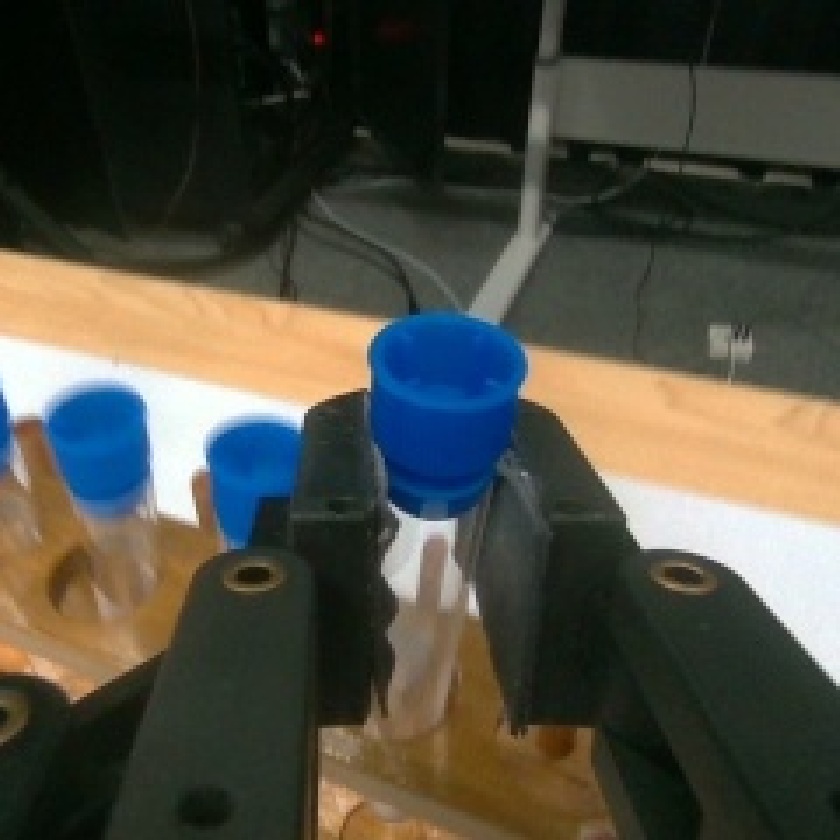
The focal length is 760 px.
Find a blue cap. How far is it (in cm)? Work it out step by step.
Position in the image: (449, 365)
Edges: (448, 313), (448, 516)
Size in the image = 516 − 313 = 203 px
Real size ≈ 2.0 cm
Depth = focal length × real size ÷ size in the image = 760 × 2.0 ÷ 203 = 7.5 cm
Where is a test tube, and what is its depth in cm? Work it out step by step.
Position in the image: (99, 414)
Edges: (73, 510), (150, 488)
Size in the image = √((150 − 73)² + (510 − 488)²) = 80 px
Real size ≈ 1.4 cm
Depth = focal length × real size ÷ size in the image = 760 × 1.4 ÷ 80 = 13.3 cm
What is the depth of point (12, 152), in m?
1.478
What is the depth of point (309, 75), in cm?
184.7
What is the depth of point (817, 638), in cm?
22.6
